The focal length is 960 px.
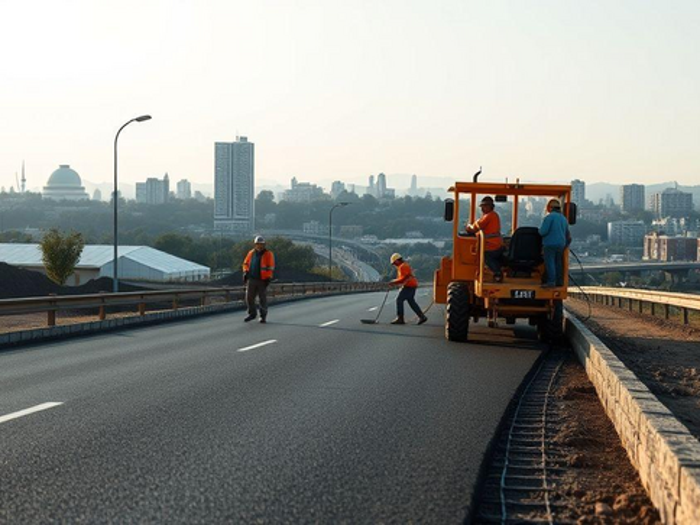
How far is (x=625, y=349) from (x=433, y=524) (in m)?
11.2

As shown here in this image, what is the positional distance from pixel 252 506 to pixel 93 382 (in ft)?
18.9

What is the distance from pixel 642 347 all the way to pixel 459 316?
308 cm

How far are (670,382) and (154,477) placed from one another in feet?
23.4

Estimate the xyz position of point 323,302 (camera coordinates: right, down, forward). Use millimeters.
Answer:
(-1064, 1617, 38490)

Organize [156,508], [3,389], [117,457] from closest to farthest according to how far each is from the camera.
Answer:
1. [156,508]
2. [117,457]
3. [3,389]

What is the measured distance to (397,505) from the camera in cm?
532

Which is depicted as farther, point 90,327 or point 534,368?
point 90,327

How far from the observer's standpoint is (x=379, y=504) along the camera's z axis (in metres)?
5.35

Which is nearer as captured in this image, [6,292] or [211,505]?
[211,505]

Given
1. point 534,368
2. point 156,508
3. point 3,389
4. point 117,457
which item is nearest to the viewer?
point 156,508

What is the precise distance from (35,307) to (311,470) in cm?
1400

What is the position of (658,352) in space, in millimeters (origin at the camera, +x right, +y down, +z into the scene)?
(4911, 1427, 15260)

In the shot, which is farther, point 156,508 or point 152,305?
point 152,305

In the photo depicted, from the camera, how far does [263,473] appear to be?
6.01m

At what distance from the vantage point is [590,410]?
9417 millimetres

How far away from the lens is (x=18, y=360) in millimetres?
13253

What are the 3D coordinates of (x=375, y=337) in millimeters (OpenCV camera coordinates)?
(459, 1359, 17417)

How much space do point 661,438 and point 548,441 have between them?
2201 mm

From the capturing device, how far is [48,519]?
490cm

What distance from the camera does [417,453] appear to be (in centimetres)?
677

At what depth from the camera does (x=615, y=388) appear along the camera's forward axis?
8.48m

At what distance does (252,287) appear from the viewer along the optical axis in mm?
22508
